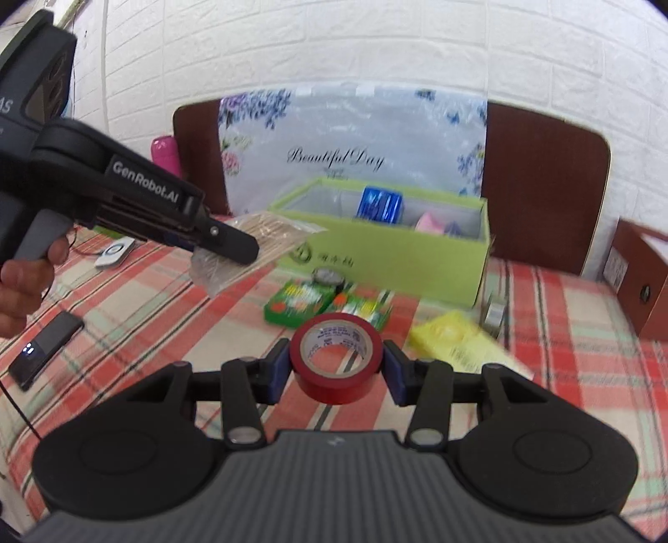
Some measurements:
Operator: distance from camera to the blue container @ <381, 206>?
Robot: 16.9 in
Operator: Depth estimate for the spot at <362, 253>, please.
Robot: 14.4 in
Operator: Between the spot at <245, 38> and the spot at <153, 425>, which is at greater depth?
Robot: the spot at <245, 38>
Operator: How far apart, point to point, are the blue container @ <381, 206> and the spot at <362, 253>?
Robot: 4.0 in
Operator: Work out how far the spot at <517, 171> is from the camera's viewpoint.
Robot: 15.1 in
